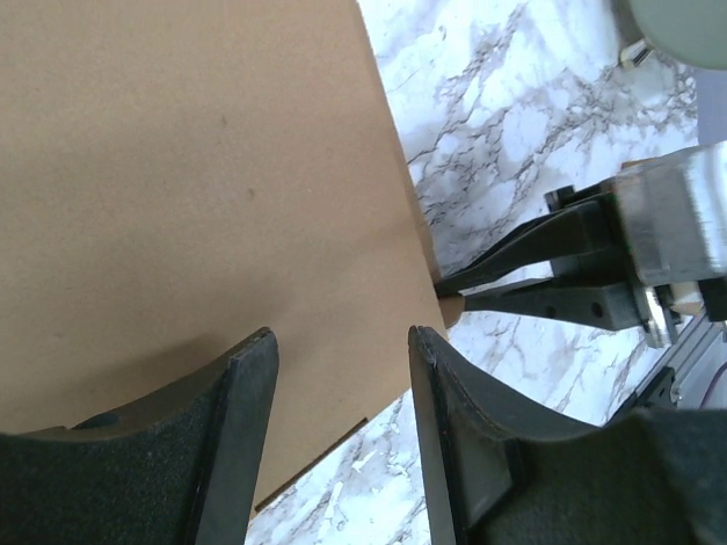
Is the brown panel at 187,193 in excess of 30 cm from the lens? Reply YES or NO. NO
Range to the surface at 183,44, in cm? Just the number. 14.5
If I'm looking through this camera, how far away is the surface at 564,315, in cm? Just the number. 22.6
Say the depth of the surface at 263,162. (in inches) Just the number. 6.5
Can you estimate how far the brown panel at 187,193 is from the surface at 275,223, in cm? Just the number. 3.3
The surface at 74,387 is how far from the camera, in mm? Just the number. 133
